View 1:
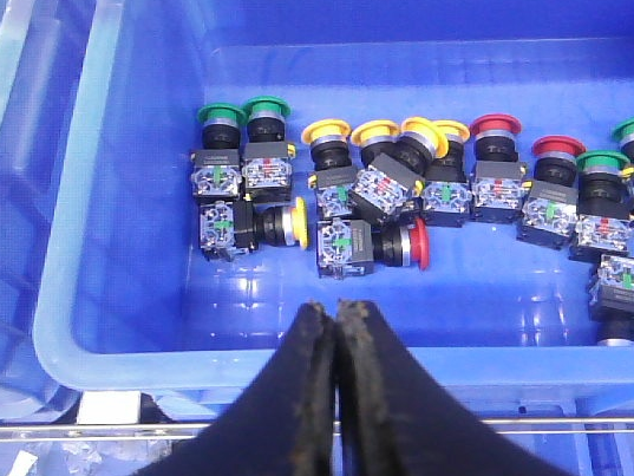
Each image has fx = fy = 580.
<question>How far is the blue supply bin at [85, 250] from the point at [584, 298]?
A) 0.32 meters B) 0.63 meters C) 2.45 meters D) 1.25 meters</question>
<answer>A) 0.32 meters</answer>
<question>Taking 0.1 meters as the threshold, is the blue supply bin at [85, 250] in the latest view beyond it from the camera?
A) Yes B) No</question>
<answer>A) Yes</answer>
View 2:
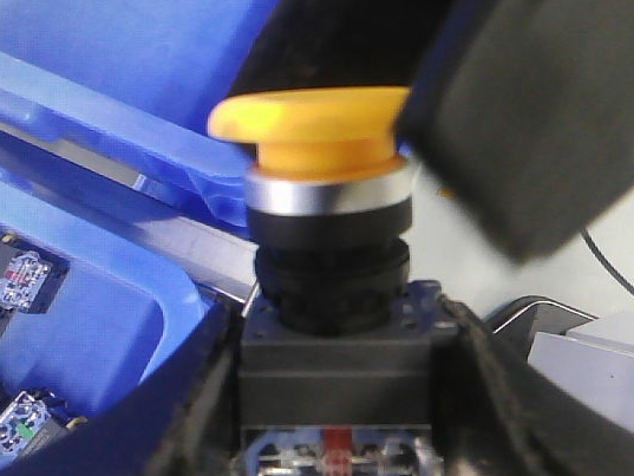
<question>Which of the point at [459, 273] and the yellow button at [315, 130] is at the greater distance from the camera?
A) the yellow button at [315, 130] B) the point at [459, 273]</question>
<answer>B) the point at [459, 273]</answer>
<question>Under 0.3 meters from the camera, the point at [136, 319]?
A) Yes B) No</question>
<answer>B) No</answer>
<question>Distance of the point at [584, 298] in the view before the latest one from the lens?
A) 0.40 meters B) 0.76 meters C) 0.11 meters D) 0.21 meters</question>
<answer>A) 0.40 meters</answer>
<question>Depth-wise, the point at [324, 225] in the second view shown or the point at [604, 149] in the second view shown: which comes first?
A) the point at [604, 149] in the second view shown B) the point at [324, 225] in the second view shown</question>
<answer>A) the point at [604, 149] in the second view shown</answer>
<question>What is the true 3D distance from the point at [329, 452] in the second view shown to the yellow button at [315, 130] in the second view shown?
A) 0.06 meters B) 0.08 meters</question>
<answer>A) 0.06 meters</answer>
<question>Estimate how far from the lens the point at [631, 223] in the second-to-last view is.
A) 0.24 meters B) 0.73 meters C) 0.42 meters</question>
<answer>C) 0.42 meters</answer>
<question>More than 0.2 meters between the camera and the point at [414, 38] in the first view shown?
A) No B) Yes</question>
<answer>B) Yes</answer>
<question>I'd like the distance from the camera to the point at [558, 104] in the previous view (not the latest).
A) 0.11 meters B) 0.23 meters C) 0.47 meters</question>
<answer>C) 0.47 meters</answer>
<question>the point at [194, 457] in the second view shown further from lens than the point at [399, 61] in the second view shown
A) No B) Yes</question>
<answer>A) No</answer>
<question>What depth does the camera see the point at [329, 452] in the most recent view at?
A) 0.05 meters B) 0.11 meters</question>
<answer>B) 0.11 meters</answer>
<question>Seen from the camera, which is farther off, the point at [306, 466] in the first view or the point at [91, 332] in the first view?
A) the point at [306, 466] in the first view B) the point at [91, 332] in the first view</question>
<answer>B) the point at [91, 332] in the first view</answer>
